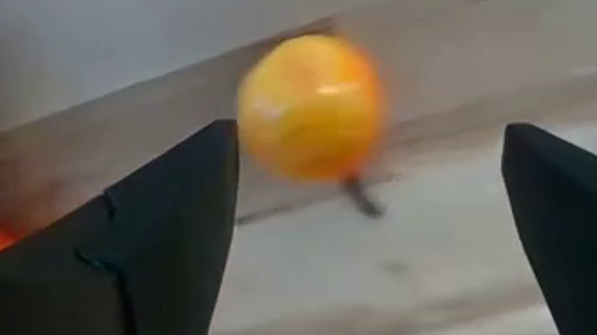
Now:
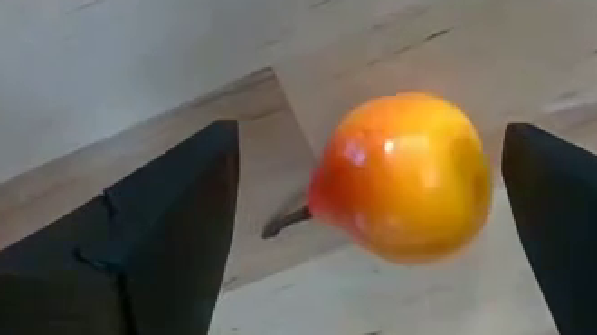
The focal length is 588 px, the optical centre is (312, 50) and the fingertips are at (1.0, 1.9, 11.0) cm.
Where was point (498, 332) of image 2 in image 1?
[503, 267]
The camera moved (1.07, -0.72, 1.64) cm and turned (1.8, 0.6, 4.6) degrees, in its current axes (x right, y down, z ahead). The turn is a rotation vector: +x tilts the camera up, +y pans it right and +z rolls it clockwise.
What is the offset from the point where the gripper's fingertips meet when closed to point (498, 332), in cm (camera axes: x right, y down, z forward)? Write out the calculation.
Same point in image 1: (503, 267)
Lens distortion: small
With the camera's turn undone = (503, 267) rotated by (-1.8, -0.6, -4.6) degrees = (516, 271)
Disparity in y = 271 − 332 = -61 px
Pixels from centre = 271 − 50 = 221 px
Depth = (focal length × move down − pixels from centre × move ahead) / disparity = (588 × (-0.72) − 221 × 1.64) / (-61) = (-423.36 − 362.44) / (-61) = -785.8 / (-61) = 12.9 cm
Right of the camera = (x − centre x) × depth / focal length = (498 − 312) × 12.9 / 588 = 4.1 cm
Down from the camera = (y − centre y) × depth / focal length = (332 − 50) × 12.9 / 588 = 6.2 cm
Offset = (right, down, depth) − fingertips = (4.1, 6.2, 12.9) − (1.0, 1.9, 11.0) = (3.1, 4.3, 1.9) cm
Between the fingers? no
